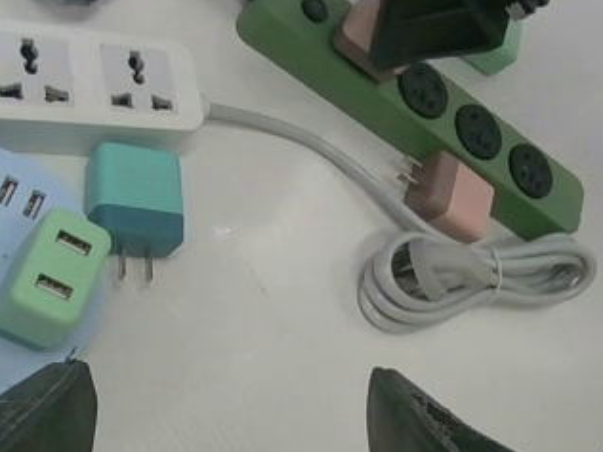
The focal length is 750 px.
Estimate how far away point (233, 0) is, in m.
0.422
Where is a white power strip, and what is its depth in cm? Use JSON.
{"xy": [23, 86], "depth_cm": 31.4}
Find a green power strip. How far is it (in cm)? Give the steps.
Pixel: (291, 21)
Edges: (391, 143), (440, 75)
Apparent size = sqrt((440 - 391)^2 + (143 - 75)^2) = 84 px
True size: about 4.9 cm
Depth = focal length * true size / apparent size = 750 * 4.9 / 84 = 43.8 cm
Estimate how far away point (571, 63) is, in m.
0.567
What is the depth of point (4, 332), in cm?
27.1
